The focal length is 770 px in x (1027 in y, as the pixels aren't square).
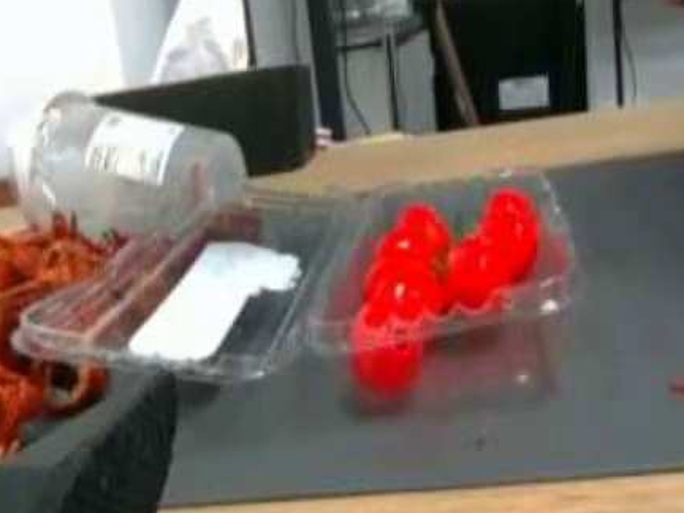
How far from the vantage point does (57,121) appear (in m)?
0.585

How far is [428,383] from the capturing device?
325 millimetres

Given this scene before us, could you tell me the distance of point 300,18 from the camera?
1.400 meters

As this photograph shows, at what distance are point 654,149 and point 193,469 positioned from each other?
45.6cm

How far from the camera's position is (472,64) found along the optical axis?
2664mm

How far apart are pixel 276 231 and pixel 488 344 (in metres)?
0.189

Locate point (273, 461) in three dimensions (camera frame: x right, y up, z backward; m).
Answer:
(-0.027, -0.063, -0.312)

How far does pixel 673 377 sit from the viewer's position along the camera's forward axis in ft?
1.012

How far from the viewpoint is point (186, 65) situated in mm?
835

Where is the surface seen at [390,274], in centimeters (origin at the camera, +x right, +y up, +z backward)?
(2.2, -0.6, -33.9)

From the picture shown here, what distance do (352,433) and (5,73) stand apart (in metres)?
0.769

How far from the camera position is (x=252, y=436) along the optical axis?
1.080 ft

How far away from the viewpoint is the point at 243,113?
0.796 metres

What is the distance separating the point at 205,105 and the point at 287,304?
47.3 centimetres

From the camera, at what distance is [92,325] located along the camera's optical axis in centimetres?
32.7

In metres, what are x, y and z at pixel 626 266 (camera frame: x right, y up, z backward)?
(0.158, -0.004, -0.414)
